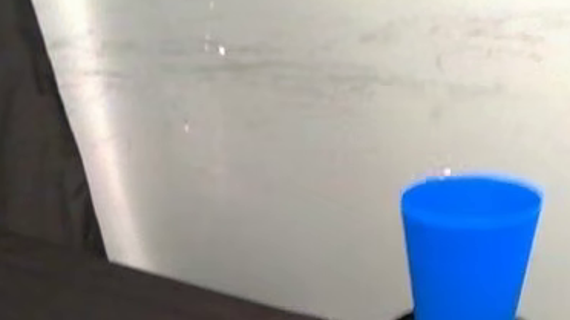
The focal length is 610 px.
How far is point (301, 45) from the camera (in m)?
0.765
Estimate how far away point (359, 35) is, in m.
0.718
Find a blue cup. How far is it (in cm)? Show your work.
Location: (471, 225)
Endpoints: (408, 258), (522, 284)
Apparent size = √((522 − 408)² + (284 − 258)²) = 117 px
Real size ≈ 5.2 cm
Distance = focal length × real size / apparent size = 610 × 5.2 / 117 = 27.1 cm
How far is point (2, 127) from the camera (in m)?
0.890
